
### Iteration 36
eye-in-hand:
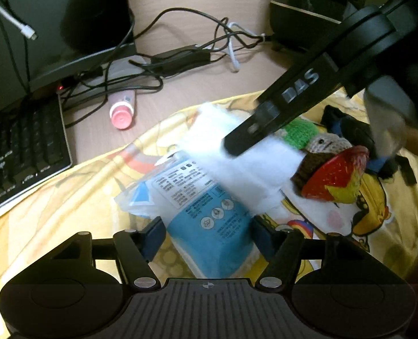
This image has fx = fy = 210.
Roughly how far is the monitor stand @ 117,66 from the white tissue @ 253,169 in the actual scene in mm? around 329 mm
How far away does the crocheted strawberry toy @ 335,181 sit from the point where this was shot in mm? around 159 mm
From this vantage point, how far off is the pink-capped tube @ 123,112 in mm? around 251 mm
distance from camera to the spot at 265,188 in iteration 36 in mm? around 148 mm

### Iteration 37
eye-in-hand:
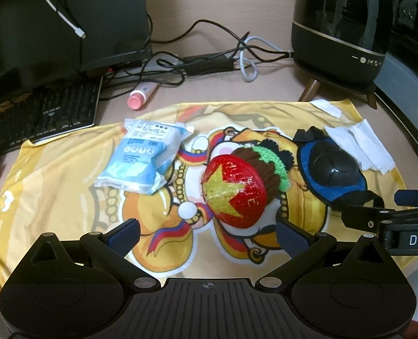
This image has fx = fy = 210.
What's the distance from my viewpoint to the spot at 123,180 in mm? around 228 mm
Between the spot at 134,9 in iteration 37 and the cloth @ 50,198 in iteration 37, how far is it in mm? around 330 mm
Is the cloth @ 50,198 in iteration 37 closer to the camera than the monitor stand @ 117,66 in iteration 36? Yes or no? yes
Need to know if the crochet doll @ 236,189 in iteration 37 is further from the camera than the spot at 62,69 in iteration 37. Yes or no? no
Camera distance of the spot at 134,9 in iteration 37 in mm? around 271 mm
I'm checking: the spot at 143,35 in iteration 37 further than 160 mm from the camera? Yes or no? yes
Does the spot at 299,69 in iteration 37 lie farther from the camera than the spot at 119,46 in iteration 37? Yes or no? yes
